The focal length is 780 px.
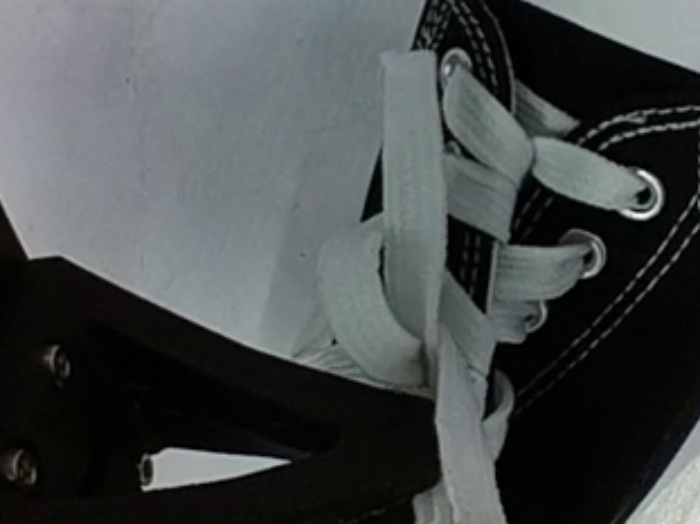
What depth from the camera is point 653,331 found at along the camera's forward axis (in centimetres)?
12.8

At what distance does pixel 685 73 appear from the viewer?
11.0cm

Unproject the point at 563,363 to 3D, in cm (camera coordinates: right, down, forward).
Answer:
(4.0, 1.9, 14.1)

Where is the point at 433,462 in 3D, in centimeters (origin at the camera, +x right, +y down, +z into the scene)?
(1.2, 3.1, 11.6)

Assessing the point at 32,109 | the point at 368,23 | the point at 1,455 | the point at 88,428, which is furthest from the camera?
the point at 32,109

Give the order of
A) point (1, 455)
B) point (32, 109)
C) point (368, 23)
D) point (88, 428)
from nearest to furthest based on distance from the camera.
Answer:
point (1, 455) < point (88, 428) < point (368, 23) < point (32, 109)

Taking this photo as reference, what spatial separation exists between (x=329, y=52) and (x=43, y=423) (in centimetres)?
12.9

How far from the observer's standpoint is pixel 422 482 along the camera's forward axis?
0.376ft

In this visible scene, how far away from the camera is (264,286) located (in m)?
0.23

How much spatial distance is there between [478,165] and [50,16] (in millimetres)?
254

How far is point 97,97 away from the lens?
0.29 meters

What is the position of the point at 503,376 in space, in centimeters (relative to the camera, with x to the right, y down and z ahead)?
(2.9, 2.2, 14.5)

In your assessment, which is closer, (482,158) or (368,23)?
(482,158)

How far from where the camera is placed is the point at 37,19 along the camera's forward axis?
0.32 metres

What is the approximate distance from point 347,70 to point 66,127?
0.16 meters

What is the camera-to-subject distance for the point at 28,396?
11.7 cm

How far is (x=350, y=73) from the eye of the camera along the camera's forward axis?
0.20 m

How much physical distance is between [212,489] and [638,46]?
0.09 meters

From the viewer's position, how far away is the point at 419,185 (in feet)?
0.43

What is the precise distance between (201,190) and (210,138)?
0.056 feet

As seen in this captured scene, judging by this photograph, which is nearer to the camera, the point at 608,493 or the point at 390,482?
the point at 390,482

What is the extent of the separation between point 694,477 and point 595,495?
29mm
